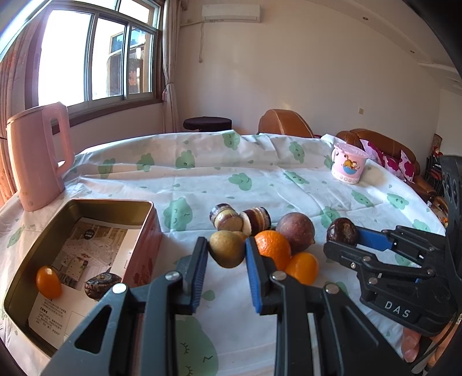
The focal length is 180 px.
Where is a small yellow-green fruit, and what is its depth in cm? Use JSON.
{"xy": [227, 249], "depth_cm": 10.8}
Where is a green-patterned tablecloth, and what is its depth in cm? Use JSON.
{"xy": [260, 179], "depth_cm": 34.8}
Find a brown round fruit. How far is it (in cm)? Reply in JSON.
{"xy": [296, 231], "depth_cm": 17.5}
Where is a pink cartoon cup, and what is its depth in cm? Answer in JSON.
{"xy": [348, 165], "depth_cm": 35.4}
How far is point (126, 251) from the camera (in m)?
0.18
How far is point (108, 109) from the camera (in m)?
1.11
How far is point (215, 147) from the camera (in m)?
0.40
